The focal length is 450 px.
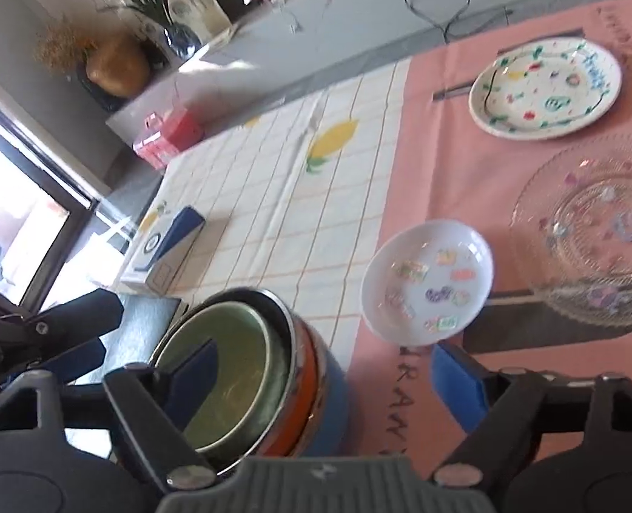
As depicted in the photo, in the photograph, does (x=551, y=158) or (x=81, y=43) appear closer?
(x=551, y=158)

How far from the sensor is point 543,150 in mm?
325

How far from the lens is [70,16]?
6.402ft

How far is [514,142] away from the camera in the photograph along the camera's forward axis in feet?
1.14

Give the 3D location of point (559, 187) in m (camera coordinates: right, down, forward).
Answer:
(0.177, -0.049, 0.296)

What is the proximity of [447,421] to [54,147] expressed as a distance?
8.344 feet

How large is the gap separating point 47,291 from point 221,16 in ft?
5.56

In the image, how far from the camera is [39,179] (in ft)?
7.30

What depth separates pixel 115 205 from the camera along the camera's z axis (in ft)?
7.52

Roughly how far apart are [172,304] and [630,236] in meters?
0.42

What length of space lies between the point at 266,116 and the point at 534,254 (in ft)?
1.61

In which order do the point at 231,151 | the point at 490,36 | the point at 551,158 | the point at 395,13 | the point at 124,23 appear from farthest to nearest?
the point at 124,23, the point at 395,13, the point at 231,151, the point at 490,36, the point at 551,158

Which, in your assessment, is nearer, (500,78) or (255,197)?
(500,78)

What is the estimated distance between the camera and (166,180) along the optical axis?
30.45 inches

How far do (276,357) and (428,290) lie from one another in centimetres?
12.7

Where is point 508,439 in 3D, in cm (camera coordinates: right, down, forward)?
(3.1, 3.0, 6.5)

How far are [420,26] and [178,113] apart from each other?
1114 mm

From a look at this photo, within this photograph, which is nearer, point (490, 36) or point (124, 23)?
point (490, 36)

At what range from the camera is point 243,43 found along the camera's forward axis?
1.64 m

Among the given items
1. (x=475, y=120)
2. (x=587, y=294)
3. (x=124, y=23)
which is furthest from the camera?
(x=124, y=23)

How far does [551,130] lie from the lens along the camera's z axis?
1.043 ft

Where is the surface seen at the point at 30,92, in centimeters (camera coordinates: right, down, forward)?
(-157.1, -87.8, 201.8)

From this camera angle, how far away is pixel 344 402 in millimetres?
259
